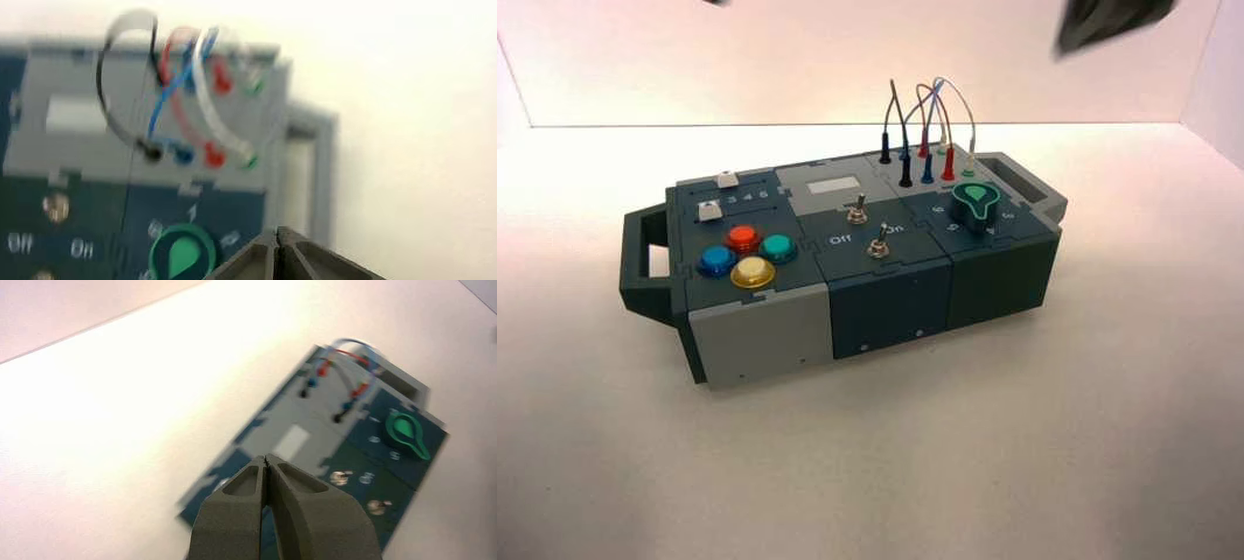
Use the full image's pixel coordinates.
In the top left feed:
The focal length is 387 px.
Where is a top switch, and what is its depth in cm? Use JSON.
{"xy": [56, 206], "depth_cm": 27.7}
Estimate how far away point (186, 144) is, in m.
0.28
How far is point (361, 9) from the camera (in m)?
0.37
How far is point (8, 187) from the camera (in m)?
0.28
